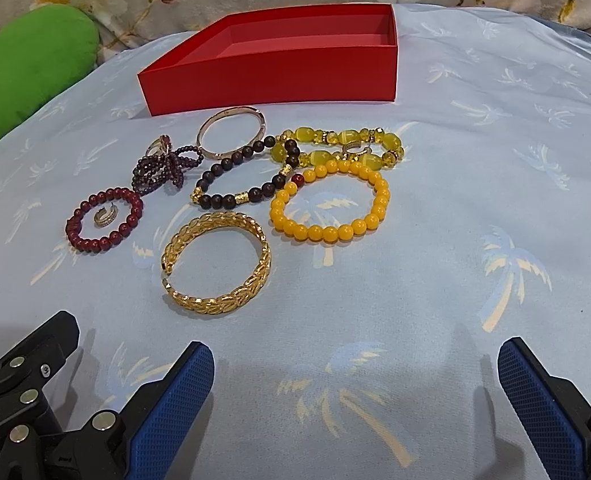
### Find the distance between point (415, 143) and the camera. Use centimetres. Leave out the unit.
21.6

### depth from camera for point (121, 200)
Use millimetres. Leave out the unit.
227

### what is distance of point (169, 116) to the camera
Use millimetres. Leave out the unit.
302

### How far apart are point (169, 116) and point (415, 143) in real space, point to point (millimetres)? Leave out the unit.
222

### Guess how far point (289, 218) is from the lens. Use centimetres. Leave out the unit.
18.5

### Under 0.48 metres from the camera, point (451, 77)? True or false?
True

